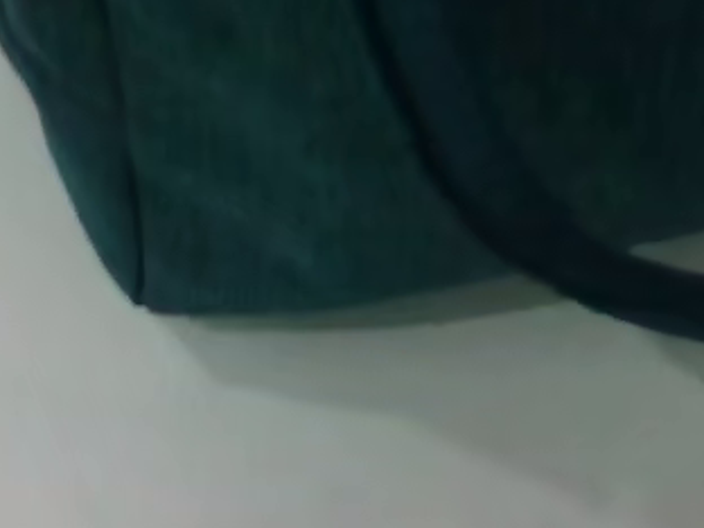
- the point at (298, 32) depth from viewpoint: 7.3 in
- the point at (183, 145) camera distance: 8.9 in
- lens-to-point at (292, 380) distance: 11.3 in
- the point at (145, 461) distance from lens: 11.2 in
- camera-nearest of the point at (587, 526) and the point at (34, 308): the point at (587, 526)
